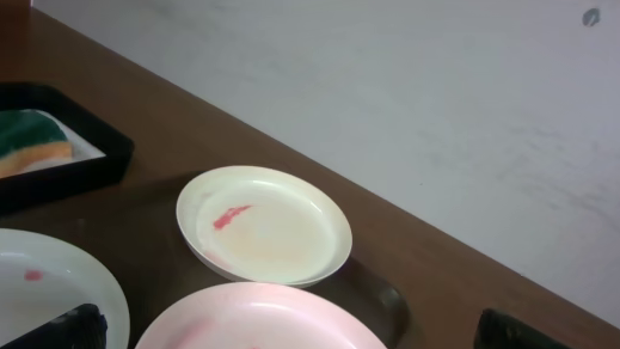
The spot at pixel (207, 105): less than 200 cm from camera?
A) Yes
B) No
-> A
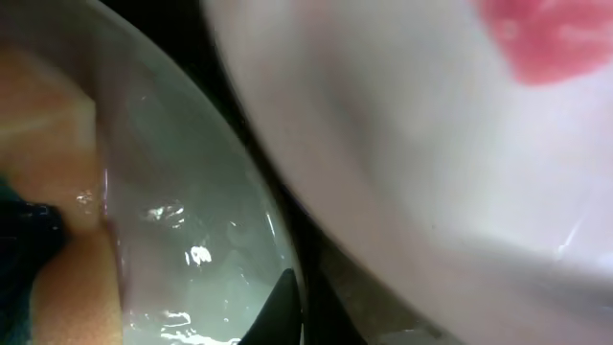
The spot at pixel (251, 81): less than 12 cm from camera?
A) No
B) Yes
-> B
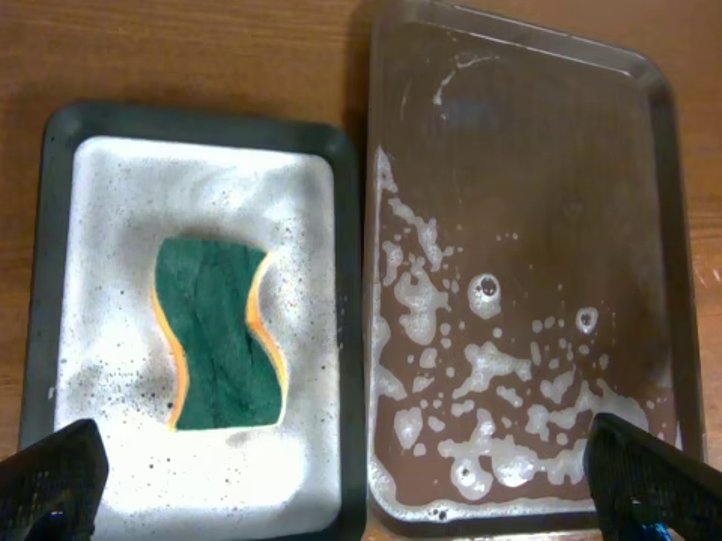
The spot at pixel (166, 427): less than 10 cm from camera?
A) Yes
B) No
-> B
